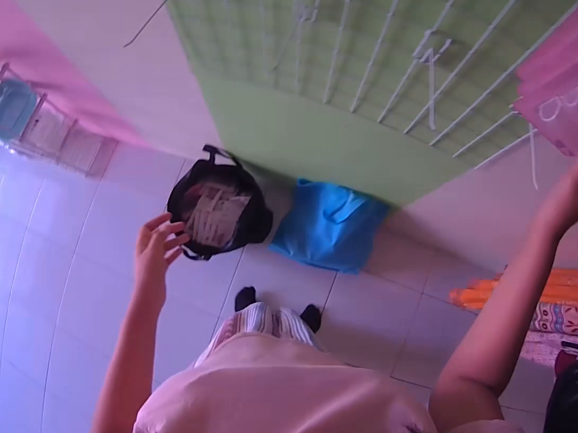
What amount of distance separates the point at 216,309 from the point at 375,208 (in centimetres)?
73.9

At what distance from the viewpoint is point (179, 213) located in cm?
125.3

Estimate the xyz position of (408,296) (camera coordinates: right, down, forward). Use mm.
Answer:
(522, 334, 1313)

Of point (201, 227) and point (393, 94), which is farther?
point (201, 227)

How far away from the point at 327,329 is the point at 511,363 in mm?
1014

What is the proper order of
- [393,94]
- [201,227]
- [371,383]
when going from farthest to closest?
1. [201,227]
2. [393,94]
3. [371,383]

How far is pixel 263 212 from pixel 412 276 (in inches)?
27.16

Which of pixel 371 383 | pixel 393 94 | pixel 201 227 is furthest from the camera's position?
pixel 201 227

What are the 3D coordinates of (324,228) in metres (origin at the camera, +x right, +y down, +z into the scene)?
(0.128, 0.044, 1.186)

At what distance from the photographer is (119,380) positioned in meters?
0.333

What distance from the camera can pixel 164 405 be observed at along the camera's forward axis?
0.201 metres

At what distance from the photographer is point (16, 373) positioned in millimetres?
1171

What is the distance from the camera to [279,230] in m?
1.342

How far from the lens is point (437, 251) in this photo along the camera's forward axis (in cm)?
124.3

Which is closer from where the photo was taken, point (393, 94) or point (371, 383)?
point (371, 383)

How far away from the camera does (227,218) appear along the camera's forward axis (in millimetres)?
1231

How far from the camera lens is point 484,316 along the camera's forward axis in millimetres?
330

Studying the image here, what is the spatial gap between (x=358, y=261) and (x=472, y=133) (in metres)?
0.829

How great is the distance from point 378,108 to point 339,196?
1.822 ft

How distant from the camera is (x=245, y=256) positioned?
4.382ft

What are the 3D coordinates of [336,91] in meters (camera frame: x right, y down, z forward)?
(0.092, -0.242, 0.593)

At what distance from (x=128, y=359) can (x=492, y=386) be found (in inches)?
18.28
